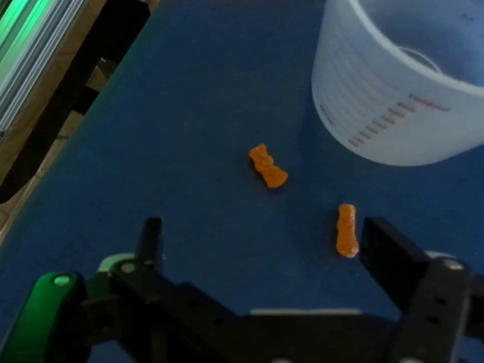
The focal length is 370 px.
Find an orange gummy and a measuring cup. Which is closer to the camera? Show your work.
Orange gummy: at (347, 247), depth ≈ 21.9 cm
Measuring cup: at (415, 66), depth ≈ 11.9 cm
Compare the depths: 11.9 < 21.9
Closer: measuring cup
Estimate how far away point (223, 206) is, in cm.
23.2
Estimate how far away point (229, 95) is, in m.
0.246
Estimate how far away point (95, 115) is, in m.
0.250
